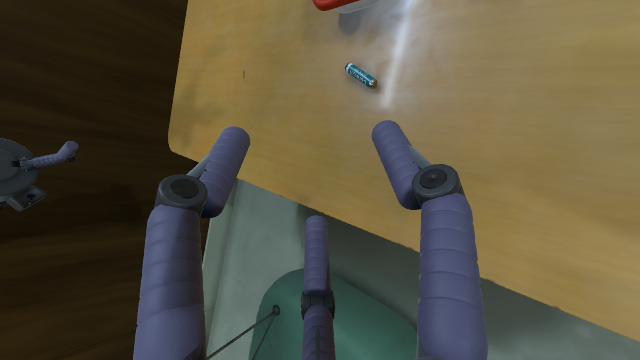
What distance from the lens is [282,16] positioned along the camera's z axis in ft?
1.203

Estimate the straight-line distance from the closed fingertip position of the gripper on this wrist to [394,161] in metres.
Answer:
0.047

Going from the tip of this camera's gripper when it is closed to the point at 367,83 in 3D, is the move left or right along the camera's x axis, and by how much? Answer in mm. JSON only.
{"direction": "right", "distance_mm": 53}

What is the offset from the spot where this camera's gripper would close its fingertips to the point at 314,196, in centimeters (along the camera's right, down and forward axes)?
(-0.3, 2.1, 18.3)

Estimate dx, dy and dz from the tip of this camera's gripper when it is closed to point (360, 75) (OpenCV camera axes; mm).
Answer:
(47, -111, 139)

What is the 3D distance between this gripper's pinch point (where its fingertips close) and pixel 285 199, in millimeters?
827

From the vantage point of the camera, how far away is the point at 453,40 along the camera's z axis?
22.4 cm

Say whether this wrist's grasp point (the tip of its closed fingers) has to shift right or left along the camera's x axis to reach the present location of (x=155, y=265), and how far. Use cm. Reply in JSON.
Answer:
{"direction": "left", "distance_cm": 3.7}

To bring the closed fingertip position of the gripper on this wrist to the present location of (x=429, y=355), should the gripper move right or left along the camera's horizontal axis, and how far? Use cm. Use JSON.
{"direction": "right", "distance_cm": 2.6}

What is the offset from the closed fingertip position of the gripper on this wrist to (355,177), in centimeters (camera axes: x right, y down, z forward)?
(4.3, -0.3, 14.9)

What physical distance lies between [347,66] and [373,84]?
0.131 feet

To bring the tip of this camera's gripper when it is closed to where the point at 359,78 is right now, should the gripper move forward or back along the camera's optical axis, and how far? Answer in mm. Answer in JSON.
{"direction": "forward", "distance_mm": 141}

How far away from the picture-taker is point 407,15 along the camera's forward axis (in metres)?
0.251

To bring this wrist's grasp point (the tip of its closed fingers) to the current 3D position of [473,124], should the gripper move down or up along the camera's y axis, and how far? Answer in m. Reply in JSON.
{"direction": "up", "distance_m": 0.046}

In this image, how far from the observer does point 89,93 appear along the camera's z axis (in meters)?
0.711

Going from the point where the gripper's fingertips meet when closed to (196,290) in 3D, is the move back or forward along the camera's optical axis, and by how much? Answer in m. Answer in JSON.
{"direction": "back", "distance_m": 0.068}

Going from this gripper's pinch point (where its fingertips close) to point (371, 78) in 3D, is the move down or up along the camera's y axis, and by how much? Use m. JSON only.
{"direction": "up", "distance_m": 0.105}

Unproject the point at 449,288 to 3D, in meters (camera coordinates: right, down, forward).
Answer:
(0.029, 0.024, 0.057)
